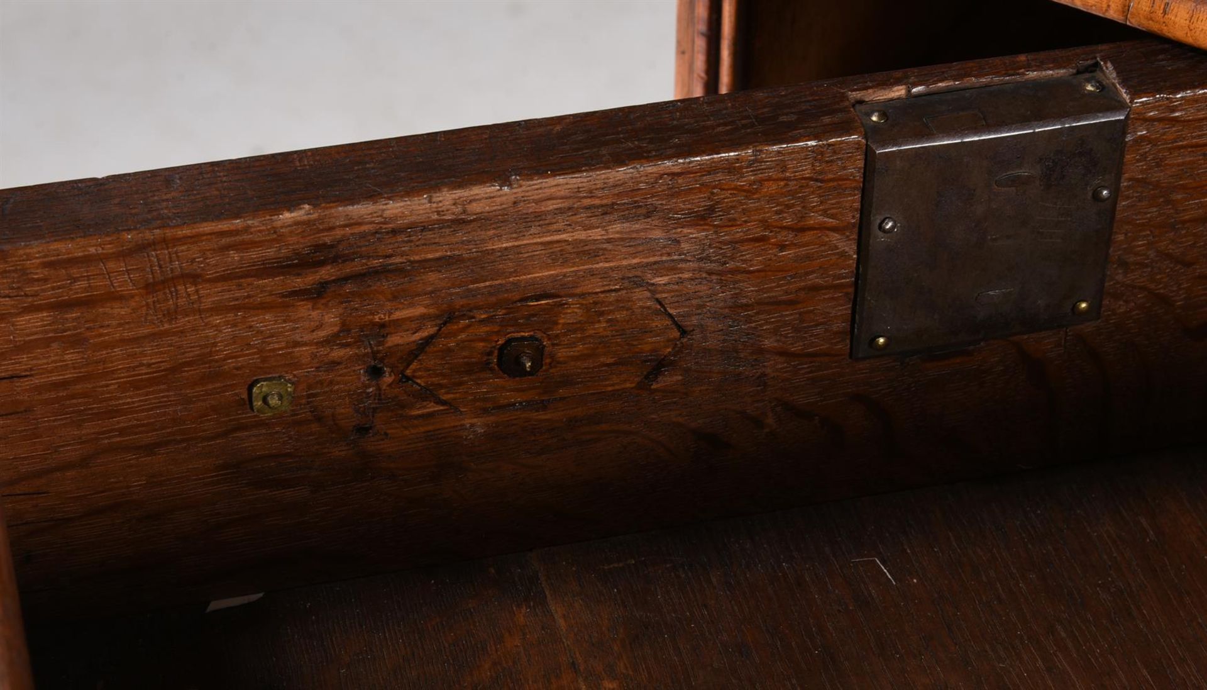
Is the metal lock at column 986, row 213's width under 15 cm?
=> Yep
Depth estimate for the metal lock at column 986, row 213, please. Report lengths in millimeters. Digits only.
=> 484
